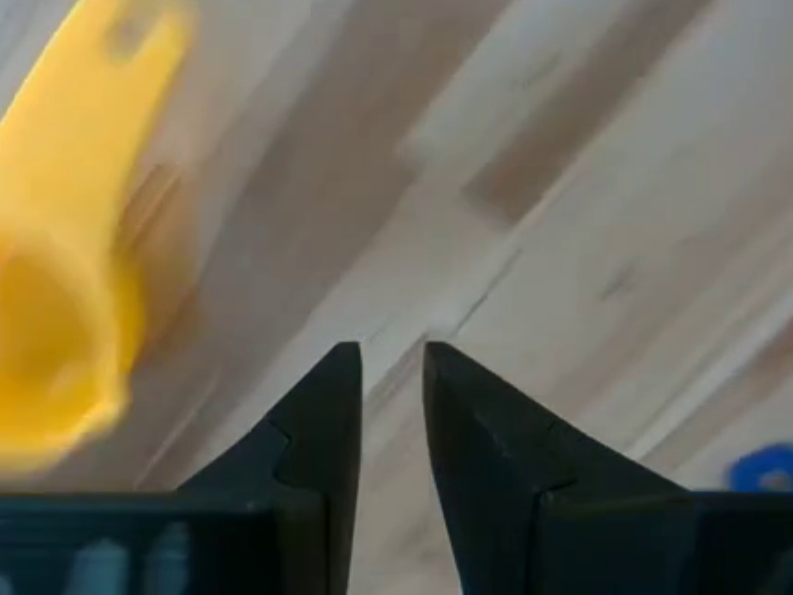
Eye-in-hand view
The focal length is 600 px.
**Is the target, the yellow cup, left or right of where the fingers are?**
Left.

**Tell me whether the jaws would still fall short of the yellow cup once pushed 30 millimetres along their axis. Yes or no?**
Yes.

